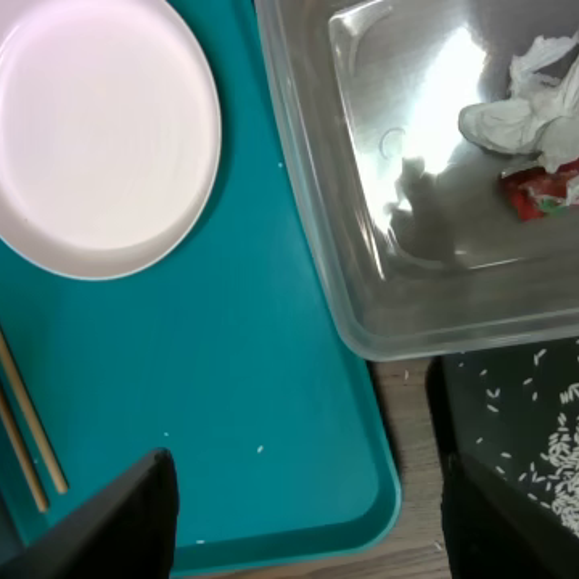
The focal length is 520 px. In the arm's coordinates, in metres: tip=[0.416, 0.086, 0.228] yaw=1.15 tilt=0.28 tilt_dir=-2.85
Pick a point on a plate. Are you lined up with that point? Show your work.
Plate: pixel (84, 105)
Where the gripper would land: (380, 266)
Gap right in the image ≈ -0.189 m
Gap up in the image ≈ 0.095 m
Image right, in the arm's axes = (cos(yaw), sin(yaw)) = (cos(1.15), sin(1.15)) = (0.408, 0.913)
Image up, in the arm's axes = (-sin(yaw), cos(yaw)) = (-0.913, 0.408)
Move = gap right · image right + gap up · image up = -0.189 · (0.408, 0.913) + 0.095 · (-0.913, 0.408) = (-0.164, -0.134) m
Target = tip + move = (0.416, 0.086) + (-0.164, -0.134) = (0.252, -0.048) m
Length of the move = √((-0.164)² + (-0.134)²) = 0.212 m
Lined up (within 0.02 m)? 0.212 ≥ 0.02, so no
